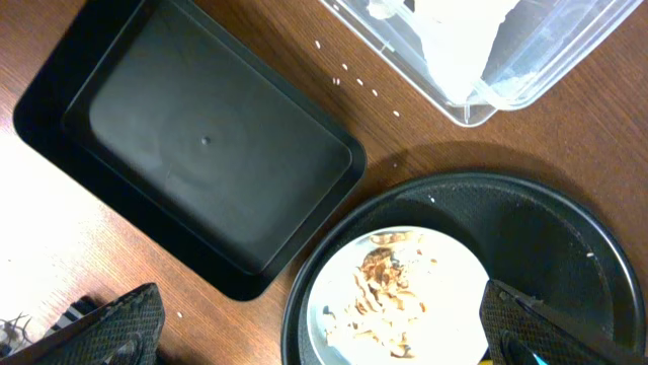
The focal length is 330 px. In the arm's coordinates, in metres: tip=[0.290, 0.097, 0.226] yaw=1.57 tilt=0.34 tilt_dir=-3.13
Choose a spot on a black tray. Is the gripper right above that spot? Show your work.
Black tray: at (160, 115)
Where the gripper would land: (324, 190)
Gap right in the image ~ -0.163 m
Gap up in the image ~ 0.073 m
Image right, in the arm's axes = (cos(yaw), sin(yaw)) = (cos(1.57), sin(1.57)) = (0.001, 1.000)
Image up, in the arm's axes = (-sin(yaw), cos(yaw)) = (-1.000, 0.001)
Move = gap right * image right + gap up * image up = -0.163 * (0.001, 1.000) + 0.073 * (-1.000, 0.001) = (-0.073, -0.163) m
Goal = tip + move = (0.290, 0.097) + (-0.073, -0.163) = (0.217, -0.066) m
Length of the move = sqrt((-0.073)**2 + (-0.163)**2) = 0.179 m
Lined up (within 0.02 m)? 0.179 >= 0.02, so no
